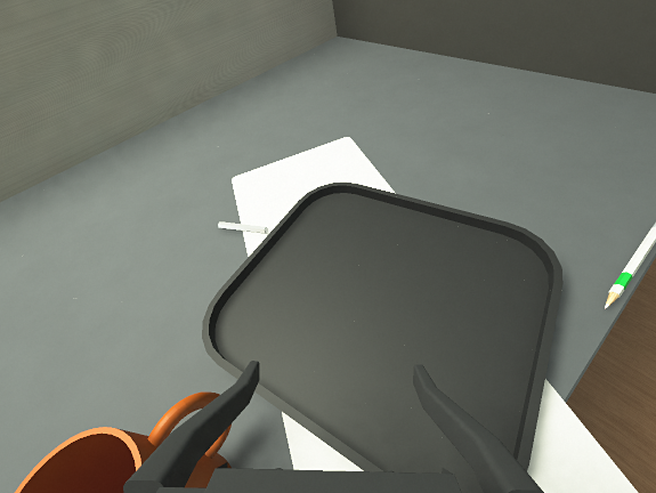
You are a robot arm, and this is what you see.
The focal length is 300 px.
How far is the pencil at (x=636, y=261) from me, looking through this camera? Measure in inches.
11.0 in

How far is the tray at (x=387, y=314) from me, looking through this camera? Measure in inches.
11.8 in

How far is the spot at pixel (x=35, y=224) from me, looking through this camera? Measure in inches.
20.6 in

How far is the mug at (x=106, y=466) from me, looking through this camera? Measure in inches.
8.0 in

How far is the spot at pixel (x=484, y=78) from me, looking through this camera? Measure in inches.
22.1 in

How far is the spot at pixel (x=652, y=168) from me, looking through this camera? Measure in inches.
14.0 in

